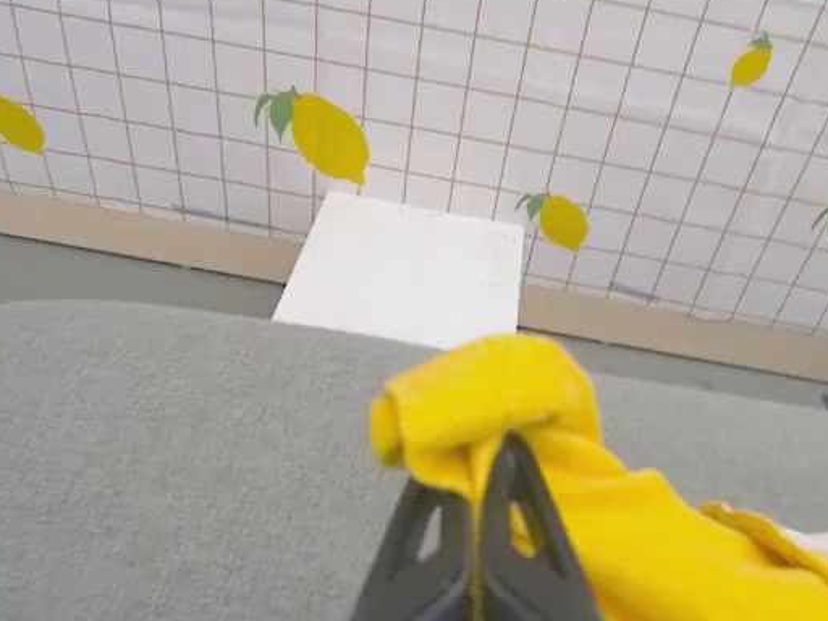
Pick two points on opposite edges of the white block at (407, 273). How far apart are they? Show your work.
True span ~ 22.3 cm
Endpoints: (300, 255), (518, 292)
Span in the image = sqrt((518 - 300)**2 + (292 - 255)**2) = 221 px
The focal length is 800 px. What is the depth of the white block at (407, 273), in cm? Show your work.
Depth = focal length * true span / span in the image = 800 * 22.3 / 221 = 80.7 cm
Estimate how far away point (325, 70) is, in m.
0.785
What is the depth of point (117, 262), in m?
0.967
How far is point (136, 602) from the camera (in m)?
0.278
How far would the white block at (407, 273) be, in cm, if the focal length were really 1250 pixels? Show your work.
Depth = focal length * true span / span in the image = 1250 * 22.3 / 221 = 126.1 cm
